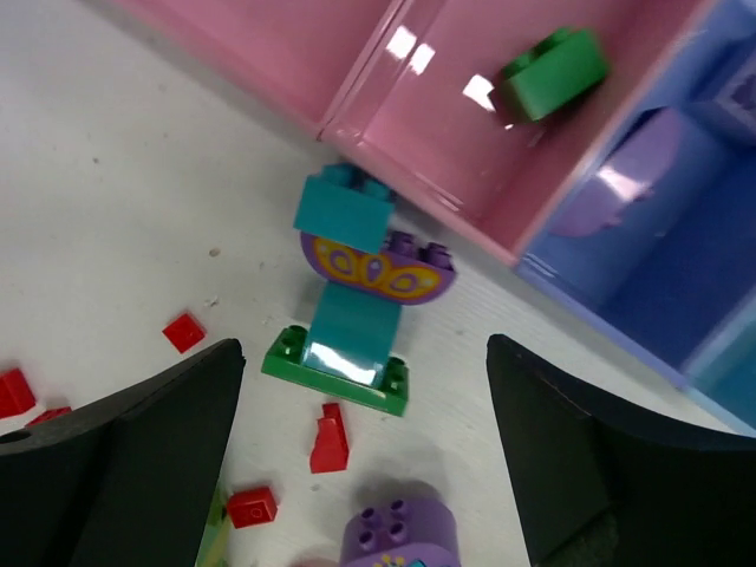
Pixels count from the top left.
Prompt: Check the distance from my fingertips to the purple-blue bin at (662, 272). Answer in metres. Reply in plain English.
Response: approx 0.140 m

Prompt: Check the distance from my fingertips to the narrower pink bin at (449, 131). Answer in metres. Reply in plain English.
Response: approx 0.113 m

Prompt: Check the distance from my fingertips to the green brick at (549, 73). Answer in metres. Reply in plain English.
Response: approx 0.121 m

